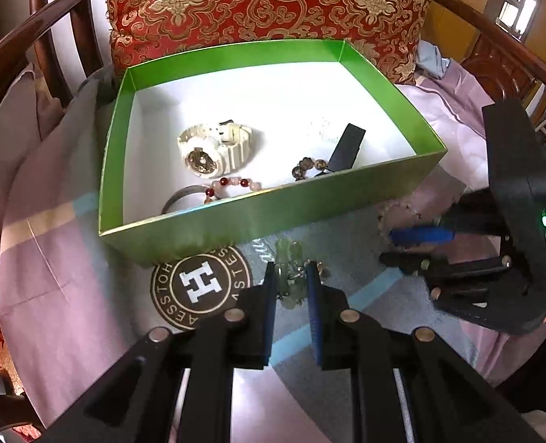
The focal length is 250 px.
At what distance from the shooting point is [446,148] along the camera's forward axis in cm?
17.3

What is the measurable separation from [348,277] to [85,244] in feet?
0.680

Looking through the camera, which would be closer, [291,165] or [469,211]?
[469,211]

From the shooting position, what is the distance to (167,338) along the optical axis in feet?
0.217

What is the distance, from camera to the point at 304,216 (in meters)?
0.195

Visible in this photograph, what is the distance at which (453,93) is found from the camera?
0.308 metres

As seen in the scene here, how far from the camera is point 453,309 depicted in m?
0.113

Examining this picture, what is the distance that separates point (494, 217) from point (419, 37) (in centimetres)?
32.2

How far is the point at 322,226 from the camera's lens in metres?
0.215

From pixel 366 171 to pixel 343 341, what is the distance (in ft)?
0.399

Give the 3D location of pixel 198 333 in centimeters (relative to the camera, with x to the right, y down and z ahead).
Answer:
(-2.4, 3.6, 7.0)

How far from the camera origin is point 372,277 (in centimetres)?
19.4

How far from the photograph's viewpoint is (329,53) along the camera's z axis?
26.4 centimetres

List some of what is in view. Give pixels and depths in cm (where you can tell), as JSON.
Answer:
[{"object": "cream watch", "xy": [214, 148], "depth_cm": 19.7}, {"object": "green jade bracelet", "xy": [290, 278]}, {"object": "green box", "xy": [274, 215], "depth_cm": 17.4}]

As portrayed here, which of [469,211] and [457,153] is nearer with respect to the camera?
[469,211]

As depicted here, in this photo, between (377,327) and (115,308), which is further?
(115,308)

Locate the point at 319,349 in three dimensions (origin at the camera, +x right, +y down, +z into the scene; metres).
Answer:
(0.014, 0.041, 0.070)

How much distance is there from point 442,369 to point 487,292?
0.089m
